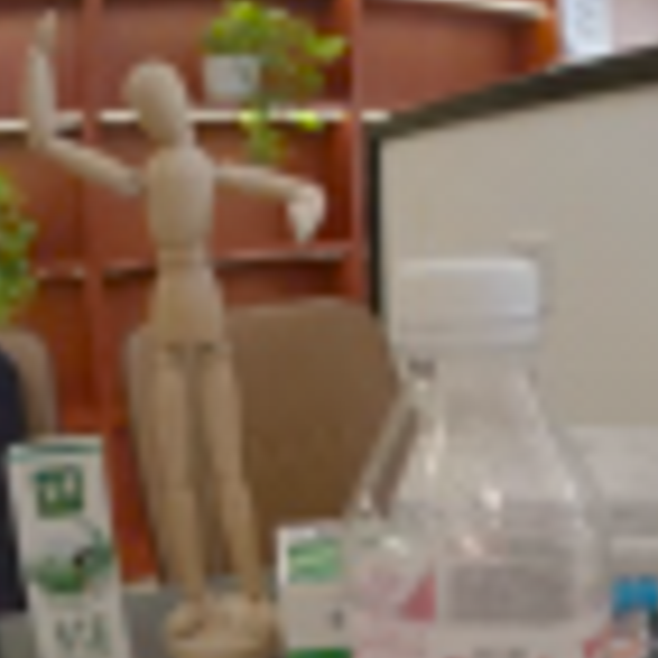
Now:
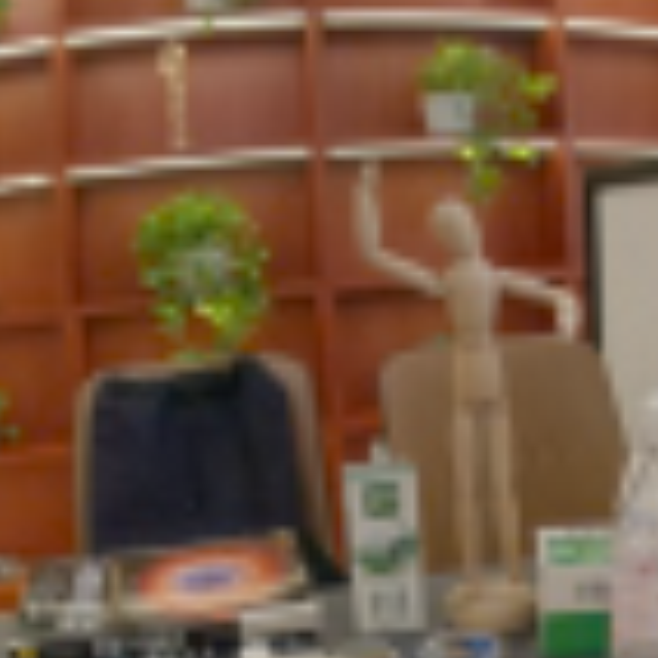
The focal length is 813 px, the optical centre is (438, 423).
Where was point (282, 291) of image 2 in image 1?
[49, 272]
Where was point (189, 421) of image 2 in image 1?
out of view
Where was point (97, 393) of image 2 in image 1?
out of view
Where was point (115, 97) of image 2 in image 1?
out of view
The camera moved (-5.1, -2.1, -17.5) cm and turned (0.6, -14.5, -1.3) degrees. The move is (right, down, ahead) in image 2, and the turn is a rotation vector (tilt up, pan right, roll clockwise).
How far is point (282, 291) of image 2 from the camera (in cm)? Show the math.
Same point in image 1: (49, 272)
Lens distortion: too large to triangulate
Estimated depth ~ 242.4 cm
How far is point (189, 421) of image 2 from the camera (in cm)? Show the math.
Same point in image 1: out of view, so can't triangulate
Estimated depth ~ 115.5 cm
